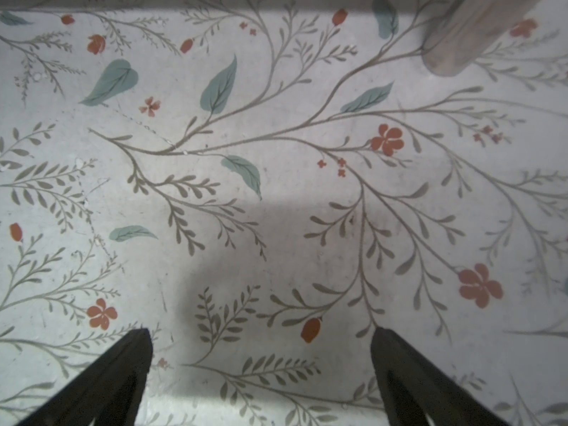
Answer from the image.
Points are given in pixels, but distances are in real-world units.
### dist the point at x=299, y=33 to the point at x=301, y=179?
roughly 7.7 cm

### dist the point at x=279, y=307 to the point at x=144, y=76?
roughly 13.7 cm

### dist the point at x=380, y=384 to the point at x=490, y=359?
roughly 6.0 cm

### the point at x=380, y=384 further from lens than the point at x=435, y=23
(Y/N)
N

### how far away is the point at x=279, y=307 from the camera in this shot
roughly 11.7 cm

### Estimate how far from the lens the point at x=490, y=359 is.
roughly 11.9 cm

